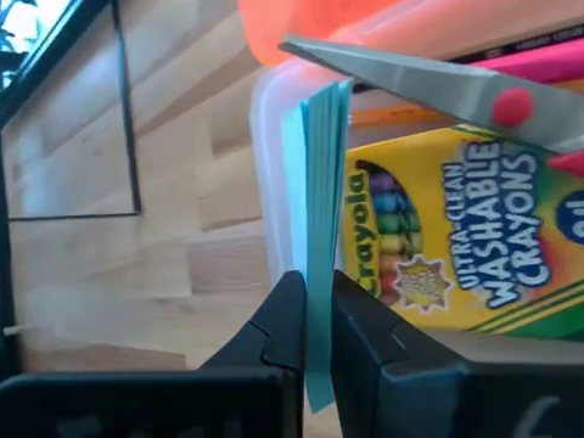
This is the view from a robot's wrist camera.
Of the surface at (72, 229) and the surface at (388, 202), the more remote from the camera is the surface at (72, 229).
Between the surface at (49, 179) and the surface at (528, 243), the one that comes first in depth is the surface at (528, 243).
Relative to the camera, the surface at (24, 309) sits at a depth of 0.544 metres.
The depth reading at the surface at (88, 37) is 0.392 metres.
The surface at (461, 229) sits 0.136 metres from the camera.
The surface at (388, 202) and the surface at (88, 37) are 0.385 metres apart.
